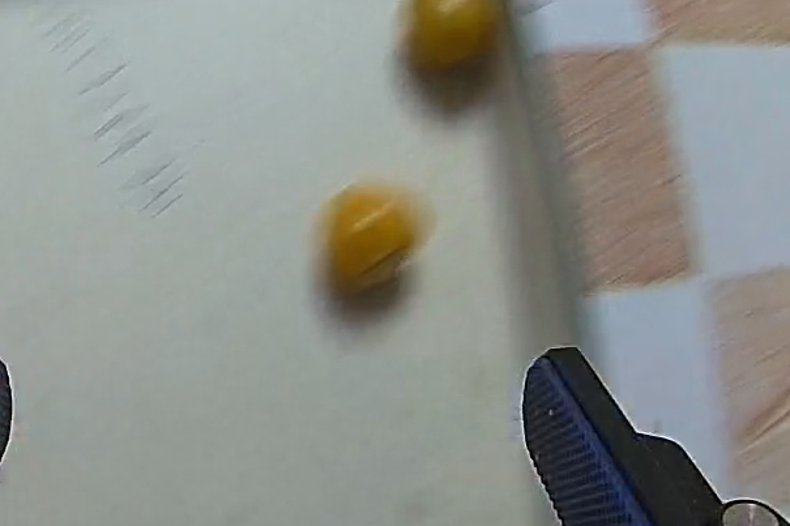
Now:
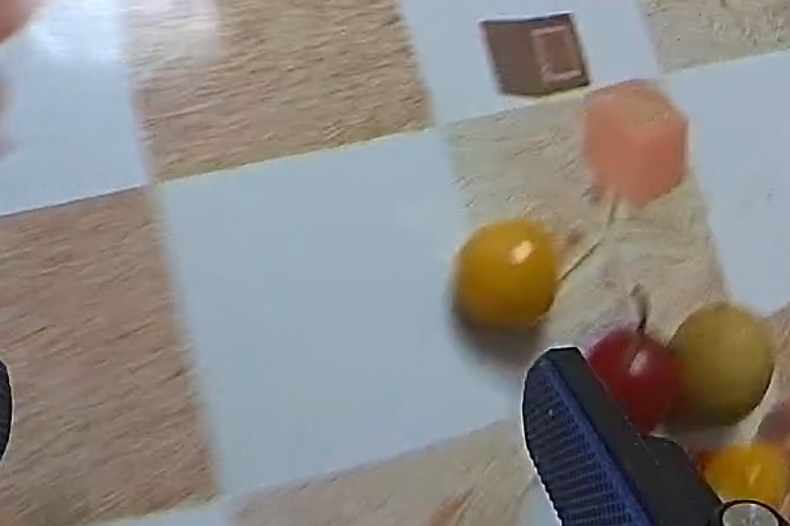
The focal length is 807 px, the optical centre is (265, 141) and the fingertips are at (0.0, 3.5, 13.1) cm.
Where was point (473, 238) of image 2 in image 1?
out of view
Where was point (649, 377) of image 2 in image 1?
out of view
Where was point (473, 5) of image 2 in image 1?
out of view
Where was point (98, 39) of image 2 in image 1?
out of view
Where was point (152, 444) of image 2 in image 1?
[651, 230]
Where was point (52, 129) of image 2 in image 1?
out of view
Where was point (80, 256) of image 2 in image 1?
[601, 87]
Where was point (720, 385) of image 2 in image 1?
out of view
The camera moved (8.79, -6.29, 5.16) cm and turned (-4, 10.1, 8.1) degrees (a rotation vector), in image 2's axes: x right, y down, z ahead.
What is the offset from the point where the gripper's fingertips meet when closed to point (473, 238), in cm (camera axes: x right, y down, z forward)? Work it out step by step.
In image 1: out of view, so can't triangulate
Estimated depth ≈ 15.7 cm
Right of the camera ≈ 4.2 cm
Down from the camera ≈ 1.9 cm
Offset = (right, down, depth) − fingertips = (4.2, 1.9, 15.7) − (0.0, 3.5, 13.1) = (4.2, -1.6, 2.6) cm
Between the fingers? no
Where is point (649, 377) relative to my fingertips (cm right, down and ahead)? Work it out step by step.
In image 1: out of view, so can't triangulate
Estimated depth ≈ 14.5 cm
Right of the camera ≈ 7.8 cm
Down from the camera ≈ 4.8 cm
Offset = (right, down, depth) − fingertips = (7.8, 4.8, 14.5) − (0.0, 3.5, 13.1) = (7.8, 1.3, 1.4) cm
Between the fingers? no
